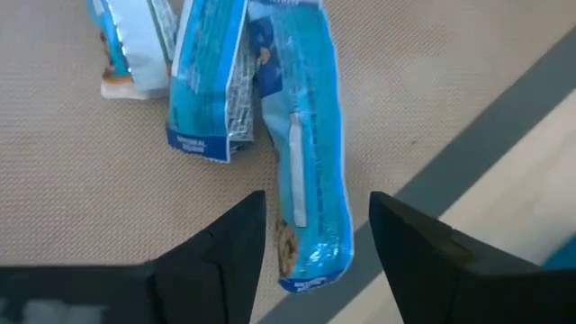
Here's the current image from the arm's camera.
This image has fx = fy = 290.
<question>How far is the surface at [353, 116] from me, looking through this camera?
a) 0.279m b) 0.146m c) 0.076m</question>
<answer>b</answer>
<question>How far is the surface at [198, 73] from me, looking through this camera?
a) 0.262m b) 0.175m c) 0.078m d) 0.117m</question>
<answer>d</answer>
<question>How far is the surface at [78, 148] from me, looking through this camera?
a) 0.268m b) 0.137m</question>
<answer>b</answer>
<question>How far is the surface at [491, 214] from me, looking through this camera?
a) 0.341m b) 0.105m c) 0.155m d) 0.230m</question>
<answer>c</answer>
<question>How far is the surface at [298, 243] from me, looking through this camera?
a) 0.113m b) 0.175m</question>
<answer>a</answer>
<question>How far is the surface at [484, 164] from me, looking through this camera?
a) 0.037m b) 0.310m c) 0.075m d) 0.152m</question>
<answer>d</answer>
